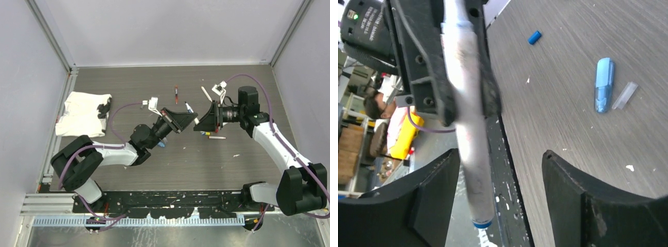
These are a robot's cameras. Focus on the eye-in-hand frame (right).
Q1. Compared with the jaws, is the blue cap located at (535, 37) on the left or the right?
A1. right

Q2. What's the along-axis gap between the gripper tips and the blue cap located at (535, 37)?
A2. about 39.5 cm

